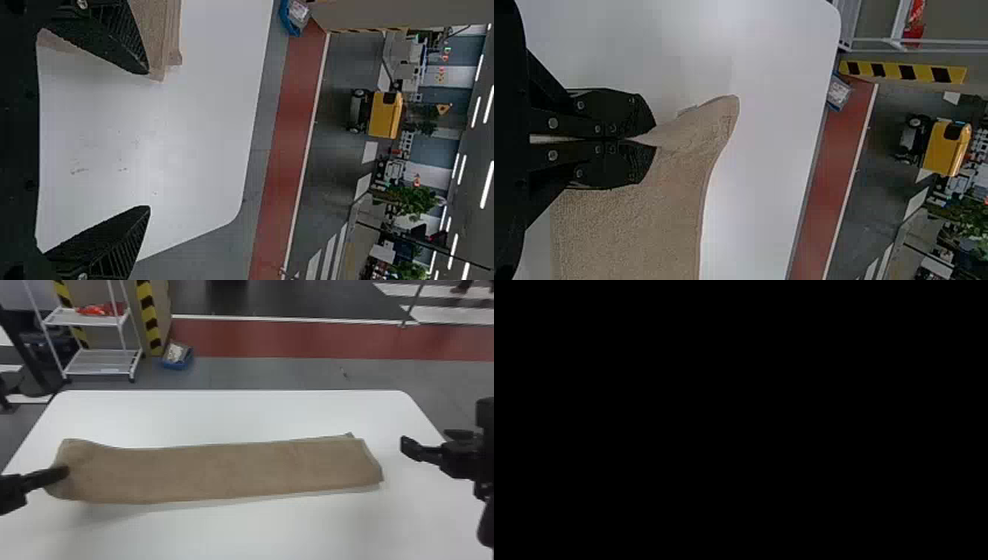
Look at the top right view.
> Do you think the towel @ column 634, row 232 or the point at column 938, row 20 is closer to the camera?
I'd say the towel @ column 634, row 232.
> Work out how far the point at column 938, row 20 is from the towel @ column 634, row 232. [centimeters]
It's about 207.0 cm.
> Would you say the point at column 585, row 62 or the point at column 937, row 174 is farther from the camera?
The point at column 937, row 174 sits farther back.
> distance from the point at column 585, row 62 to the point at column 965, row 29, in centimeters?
The distance is about 202.5 cm.
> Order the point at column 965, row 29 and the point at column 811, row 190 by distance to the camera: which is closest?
Looks like the point at column 965, row 29.
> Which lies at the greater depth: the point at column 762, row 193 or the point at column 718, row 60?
It would be the point at column 762, row 193.
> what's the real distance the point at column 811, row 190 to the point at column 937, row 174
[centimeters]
It comes to 697.9 cm.
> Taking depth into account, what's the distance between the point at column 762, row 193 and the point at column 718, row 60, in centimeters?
About 23.1 cm apart.
